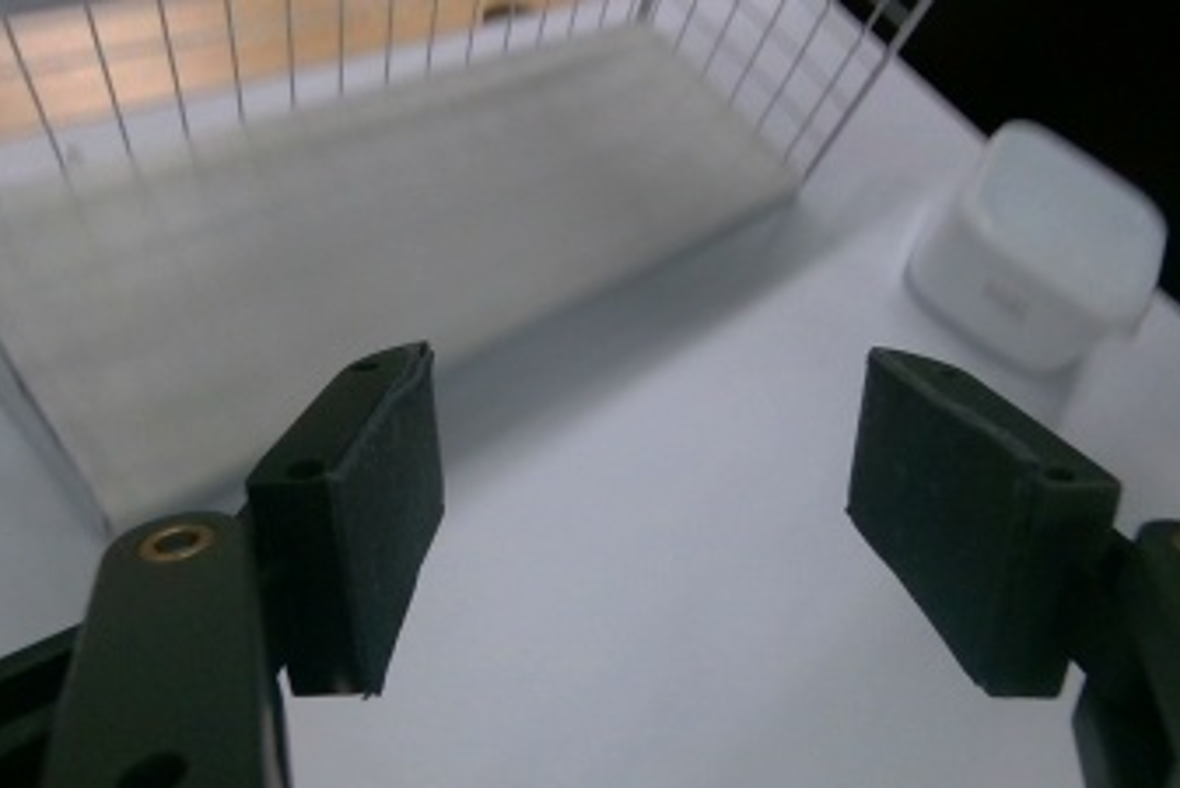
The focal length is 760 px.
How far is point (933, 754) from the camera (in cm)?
31.0
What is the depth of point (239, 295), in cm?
30.3
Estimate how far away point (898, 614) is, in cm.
33.9
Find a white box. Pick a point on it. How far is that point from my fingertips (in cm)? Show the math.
Where the fingertips would meet: pixel (666, 434), depth ≈ 11.2 cm
White box: pixel (1038, 246), depth ≈ 39.2 cm
Forward = object depth - fingertip depth = 39.2 - 11.2 = 28.0 cm
Right of the fingertips ≈ 21.8 cm
Down from the fingertips ≈ -9.2 cm
Straight-line distance = √(forward² + right² + down²) = √(28.0² + 21.8² + (-9.2)²) = 36.7 cm
